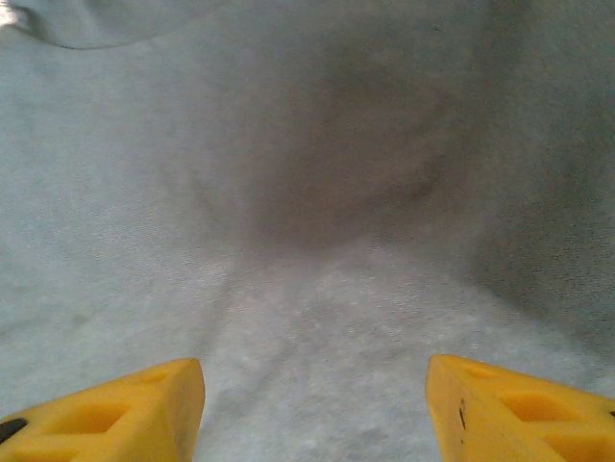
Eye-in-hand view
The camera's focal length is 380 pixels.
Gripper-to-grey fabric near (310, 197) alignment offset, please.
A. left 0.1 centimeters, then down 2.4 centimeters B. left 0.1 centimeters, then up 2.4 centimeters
B. left 0.1 centimeters, then up 2.4 centimeters
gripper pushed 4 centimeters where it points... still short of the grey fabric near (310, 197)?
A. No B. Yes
B. Yes
